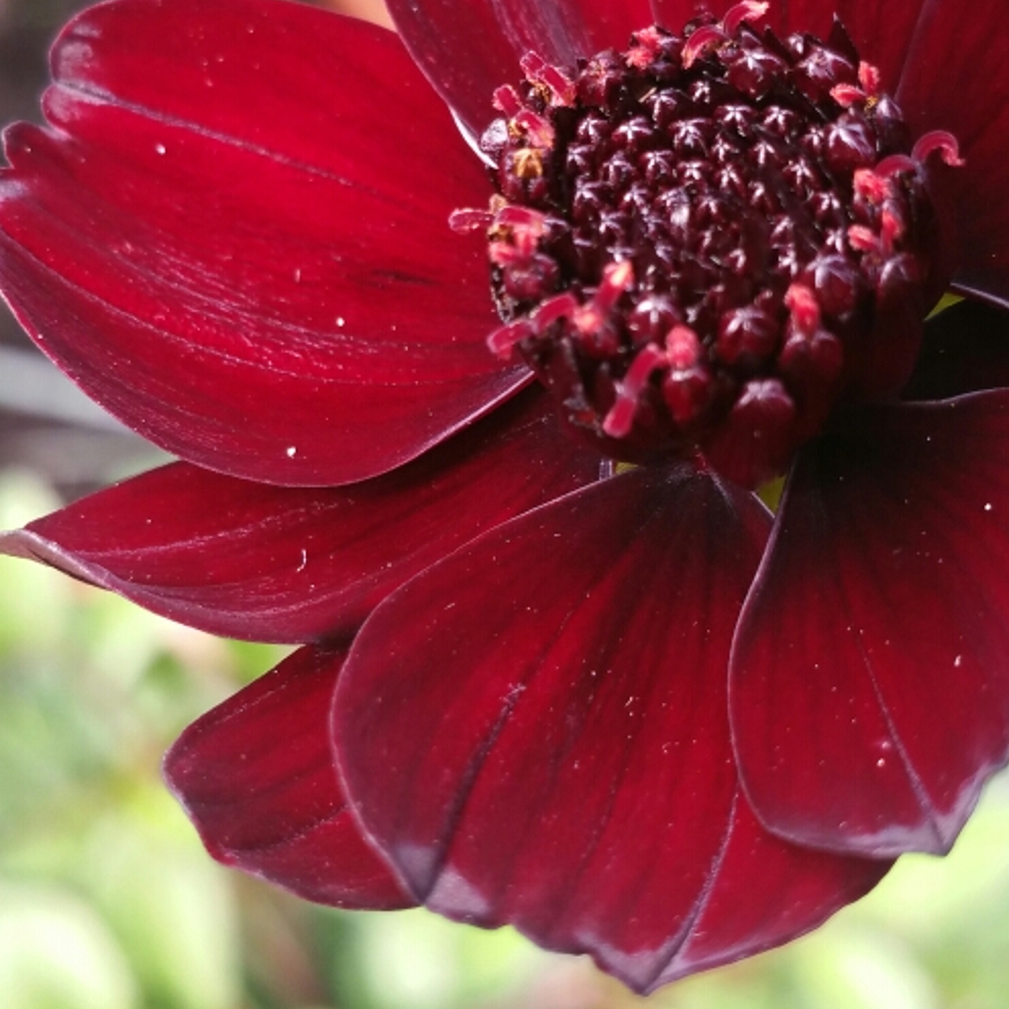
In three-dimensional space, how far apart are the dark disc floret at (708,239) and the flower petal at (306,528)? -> Somewhere around 1.4 centimeters.
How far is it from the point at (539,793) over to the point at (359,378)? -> Just about 1.4 centimeters.
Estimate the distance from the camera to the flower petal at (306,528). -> 6.5 centimeters from the camera.
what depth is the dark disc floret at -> It's about 6.3 centimeters away.
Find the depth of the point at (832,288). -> 6.1 centimeters, roughly.
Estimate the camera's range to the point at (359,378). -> Depth: 6.7 centimeters.
